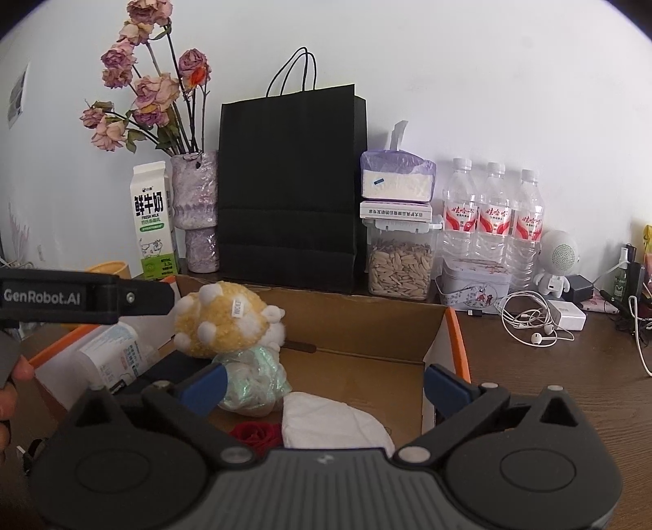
[INFO] farthest of the spot at 168,398 and the spot at 256,280: the spot at 256,280
[INFO] est. distance the spot at 168,398 to the spot at 391,156: 0.392 meters
[INFO] farthest of the spot at 144,360 and the spot at 223,178: the spot at 223,178
[INFO] distance from camera to the spot at 67,301: 0.091 meters
[INFO] the spot at 144,360–the spot at 500,358 distance: 0.383 meters
[INFO] lens-to-spot at 391,156 distance: 0.374 meters
[INFO] Euclidean the spot at 256,280–the spot at 223,178: 0.194 meters
